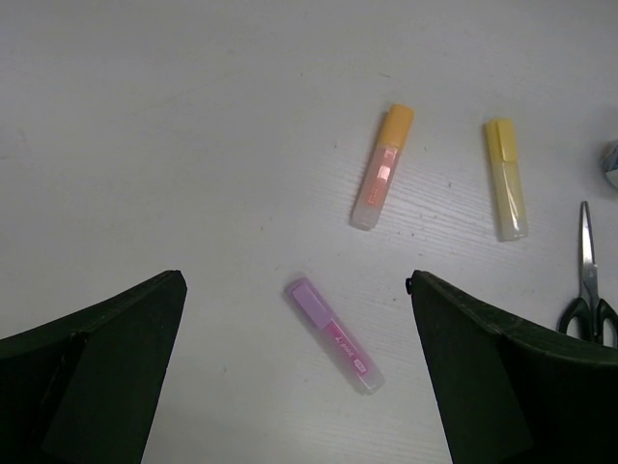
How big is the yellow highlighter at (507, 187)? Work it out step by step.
Real size ≈ 11.6 cm
Edge pixels: (499, 119), (514, 240)
Size in pixels = sqrt((514 - 499)^2 + (240 - 119)^2) = 122 px
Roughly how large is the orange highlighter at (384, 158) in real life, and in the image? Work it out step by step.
Real size ≈ 11.9 cm
Edge pixels: (361, 228), (403, 106)
Size in pixels = sqrt((403 - 361)^2 + (228 - 106)^2) = 129 px
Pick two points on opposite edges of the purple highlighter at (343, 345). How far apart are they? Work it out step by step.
Real size ≈ 11.8 cm
Edge pixels: (294, 282), (377, 388)
Size in pixels = sqrt((377 - 294)^2 + (388 - 282)^2) = 135 px
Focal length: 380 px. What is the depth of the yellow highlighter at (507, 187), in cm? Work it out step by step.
Distance from the camera = focal length * real size / size in pixels = 380 * 11.6 / 122 = 36.1 cm
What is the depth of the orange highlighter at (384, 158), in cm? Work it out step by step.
Distance from the camera = focal length * real size / size in pixels = 380 * 11.9 / 129 = 35.1 cm
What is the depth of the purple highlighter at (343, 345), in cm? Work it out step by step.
Distance from the camera = focal length * real size / size in pixels = 380 * 11.8 / 135 = 33.2 cm
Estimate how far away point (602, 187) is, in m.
0.376
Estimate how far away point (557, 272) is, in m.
0.363
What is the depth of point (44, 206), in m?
0.324
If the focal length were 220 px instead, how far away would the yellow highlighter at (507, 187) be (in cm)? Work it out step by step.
Distance from the camera = focal length * real size / size in pixels = 220 * 11.6 / 122 = 20.9 cm
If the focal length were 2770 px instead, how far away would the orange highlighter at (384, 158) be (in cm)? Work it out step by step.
Distance from the camera = focal length * real size / size in pixels = 2770 * 11.9 / 129 = 255.5 cm
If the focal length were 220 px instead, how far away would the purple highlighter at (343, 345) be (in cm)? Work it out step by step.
Distance from the camera = focal length * real size / size in pixels = 220 * 11.8 / 135 = 19.2 cm
